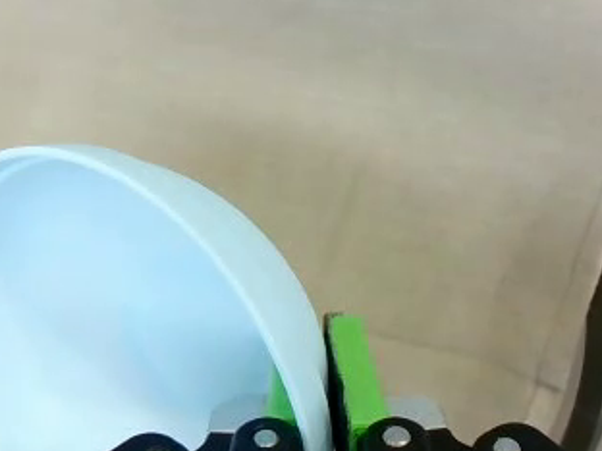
[request] Depth to the light blue bowl at pixel (95, 322), please. In cm, please. A rough figure will do.
[reply] Around 17cm.
[request] Judging from the image, how far is the light blue bowl at pixel (95, 322) from the point at (78, 428) (cm)? A rough figure will do.
[reply] roughly 3cm
[request] How much further from the lens than the point at (78, 428) is the point at (438, 51) (cm)? A rough figure will do.
[reply] Roughly 7cm farther from the camera.
[request] What is the depth value of the point at (350, 345) (cm)? A rough figure will do.
[reply] I'd estimate 13cm.
[request] What's the camera depth reading for the point at (300, 320) (cm)? A rough figure will do.
[reply] 13cm or so.
